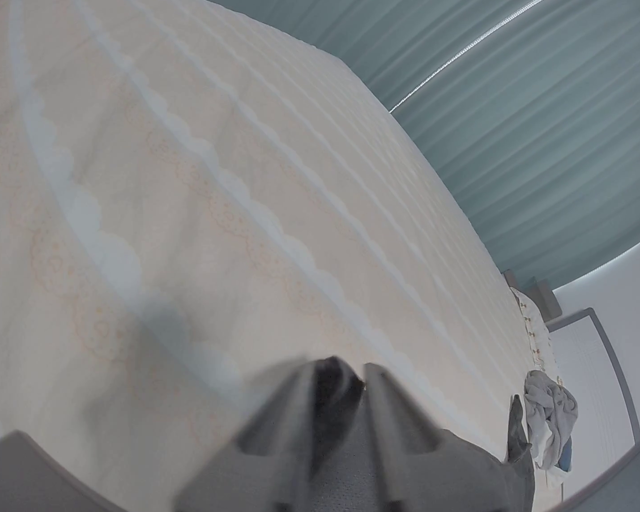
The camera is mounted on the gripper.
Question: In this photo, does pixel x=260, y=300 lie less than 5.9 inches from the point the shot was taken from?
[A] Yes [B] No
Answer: [A] Yes

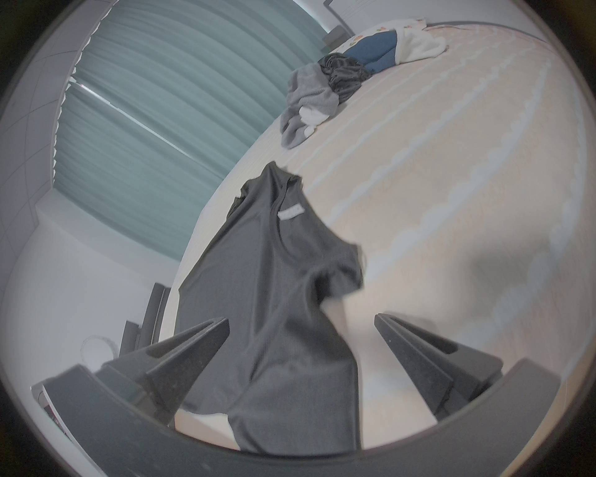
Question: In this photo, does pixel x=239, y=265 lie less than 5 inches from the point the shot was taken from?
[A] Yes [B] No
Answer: [B] No

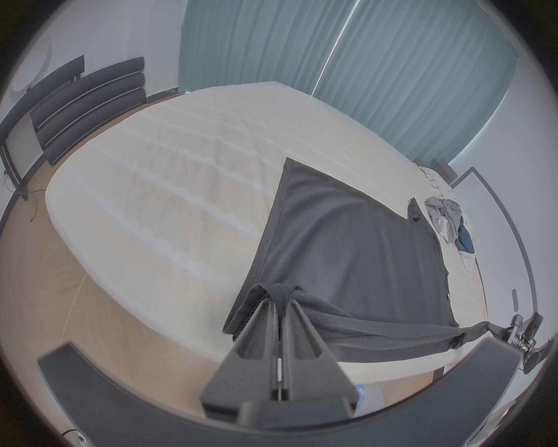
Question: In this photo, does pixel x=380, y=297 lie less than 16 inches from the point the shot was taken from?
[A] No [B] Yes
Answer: [B] Yes

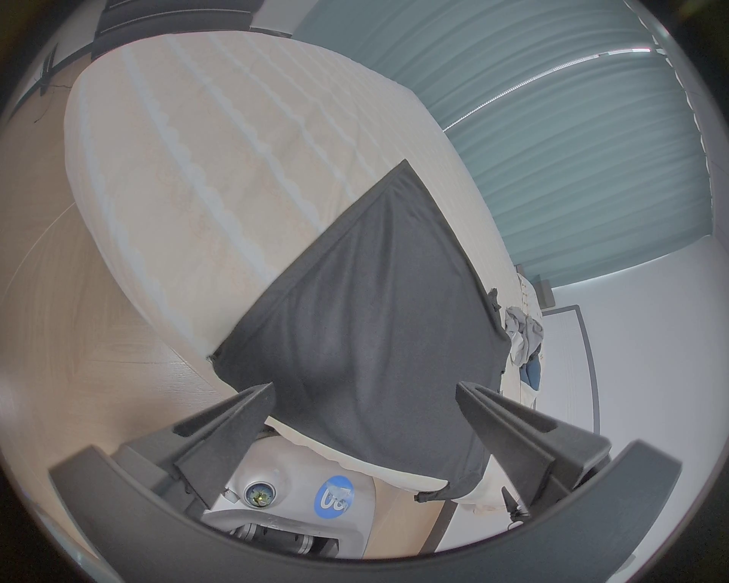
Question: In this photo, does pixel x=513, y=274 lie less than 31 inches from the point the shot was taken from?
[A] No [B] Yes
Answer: [A] No

